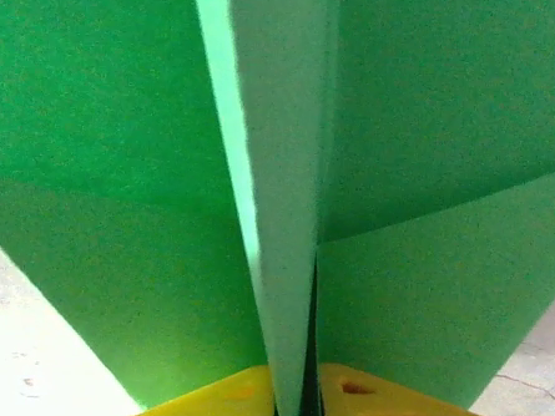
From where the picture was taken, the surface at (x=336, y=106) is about 78 millimetres away.
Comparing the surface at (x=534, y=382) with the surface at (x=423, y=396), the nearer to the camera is the surface at (x=423, y=396).
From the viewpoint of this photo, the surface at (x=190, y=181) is 87 millimetres away.
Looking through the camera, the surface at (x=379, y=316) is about 87 millimetres away.
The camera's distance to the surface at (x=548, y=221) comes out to 82 millimetres.
